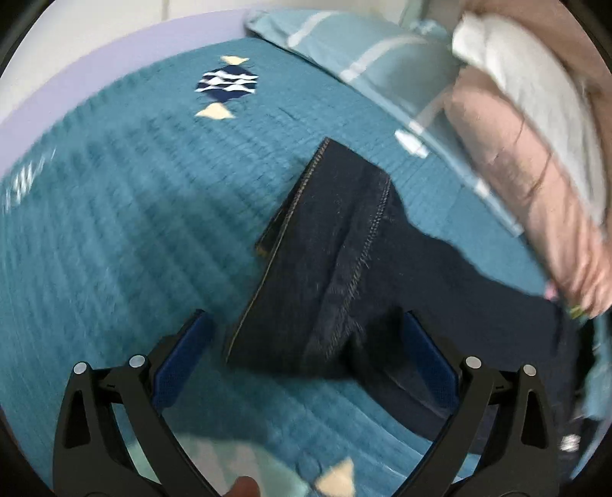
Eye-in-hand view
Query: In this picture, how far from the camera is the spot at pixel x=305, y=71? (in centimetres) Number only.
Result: 23.8
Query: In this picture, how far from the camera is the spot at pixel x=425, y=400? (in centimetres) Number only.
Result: 9.9
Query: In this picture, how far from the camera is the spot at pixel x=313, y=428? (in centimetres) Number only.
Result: 9.3
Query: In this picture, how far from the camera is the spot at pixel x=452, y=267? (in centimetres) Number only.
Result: 15.1
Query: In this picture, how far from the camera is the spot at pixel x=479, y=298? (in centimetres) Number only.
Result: 14.8
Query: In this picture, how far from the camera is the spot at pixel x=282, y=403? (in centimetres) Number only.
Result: 9.7
